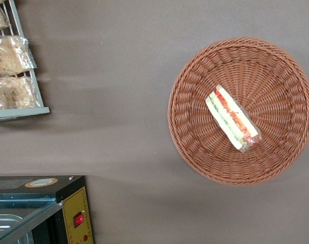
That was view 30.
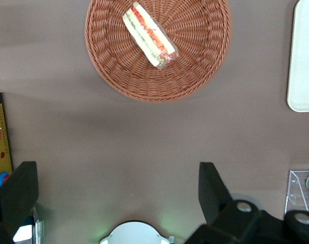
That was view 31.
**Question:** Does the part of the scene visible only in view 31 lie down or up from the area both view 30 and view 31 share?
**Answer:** down

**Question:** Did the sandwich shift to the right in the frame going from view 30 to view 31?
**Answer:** no

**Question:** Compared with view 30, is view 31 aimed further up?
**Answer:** no

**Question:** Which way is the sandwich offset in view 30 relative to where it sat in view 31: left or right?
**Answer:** right

